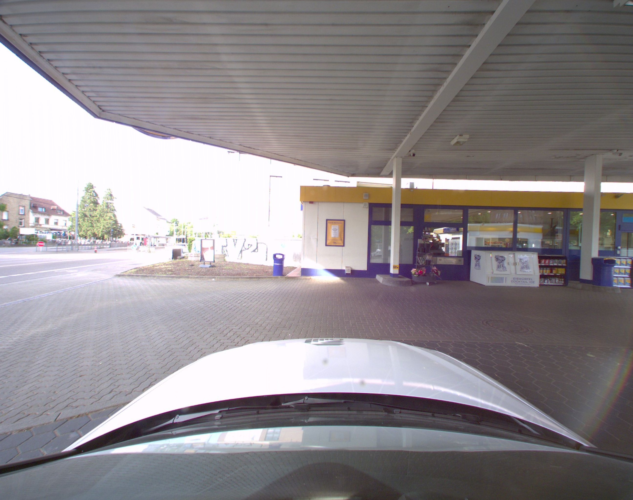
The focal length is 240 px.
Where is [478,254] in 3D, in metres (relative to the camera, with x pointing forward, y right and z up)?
(8.68, 5.76, -0.20)

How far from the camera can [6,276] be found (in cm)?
1103

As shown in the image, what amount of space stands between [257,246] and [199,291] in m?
9.12

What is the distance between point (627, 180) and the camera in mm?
10419

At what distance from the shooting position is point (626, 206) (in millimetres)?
8883

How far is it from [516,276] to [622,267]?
4.15m

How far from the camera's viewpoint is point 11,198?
190 ft

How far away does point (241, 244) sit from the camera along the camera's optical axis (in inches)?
689

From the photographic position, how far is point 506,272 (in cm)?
819

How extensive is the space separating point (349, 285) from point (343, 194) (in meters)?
3.52

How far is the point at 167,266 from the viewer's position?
42.4 feet

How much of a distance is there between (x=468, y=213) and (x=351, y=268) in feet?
20.7

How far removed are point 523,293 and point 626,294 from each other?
3.27 meters

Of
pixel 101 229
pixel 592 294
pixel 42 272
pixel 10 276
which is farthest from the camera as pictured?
pixel 101 229

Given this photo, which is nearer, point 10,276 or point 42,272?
point 10,276

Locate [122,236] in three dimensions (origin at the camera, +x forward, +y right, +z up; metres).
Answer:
(66.64, -55.78, 3.27)

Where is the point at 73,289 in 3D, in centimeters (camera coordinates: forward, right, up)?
(826, -864, -142)

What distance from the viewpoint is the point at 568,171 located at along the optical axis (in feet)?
32.7

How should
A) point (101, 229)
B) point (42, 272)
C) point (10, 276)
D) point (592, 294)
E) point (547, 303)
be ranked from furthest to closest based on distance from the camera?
point (101, 229) > point (42, 272) > point (10, 276) > point (592, 294) > point (547, 303)

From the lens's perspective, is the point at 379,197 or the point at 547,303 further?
the point at 379,197

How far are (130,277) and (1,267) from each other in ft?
34.0

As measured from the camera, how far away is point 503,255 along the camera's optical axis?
8.25 metres
